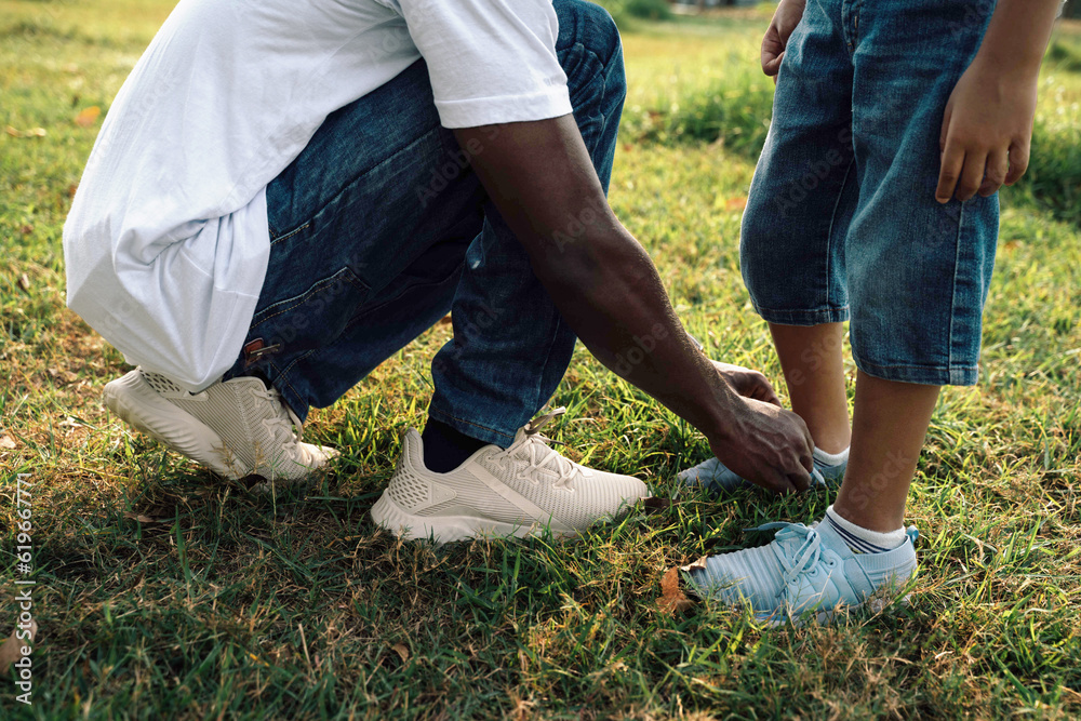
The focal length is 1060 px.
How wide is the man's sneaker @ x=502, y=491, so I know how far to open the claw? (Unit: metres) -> Approximately 0.094 m
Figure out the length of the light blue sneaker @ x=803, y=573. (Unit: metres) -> Approximately 0.226 m
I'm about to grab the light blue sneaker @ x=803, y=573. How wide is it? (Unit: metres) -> Approximately 0.090 m
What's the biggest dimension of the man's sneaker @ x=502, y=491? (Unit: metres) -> Approximately 0.292 m
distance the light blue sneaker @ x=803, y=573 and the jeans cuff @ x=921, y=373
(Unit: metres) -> Approximately 0.231 m
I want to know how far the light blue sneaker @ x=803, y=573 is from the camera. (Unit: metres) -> Approximately 1.069 m
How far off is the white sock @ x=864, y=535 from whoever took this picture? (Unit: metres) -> Approximately 1.076 m
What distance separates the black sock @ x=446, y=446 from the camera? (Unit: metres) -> Approximately 1.155 m
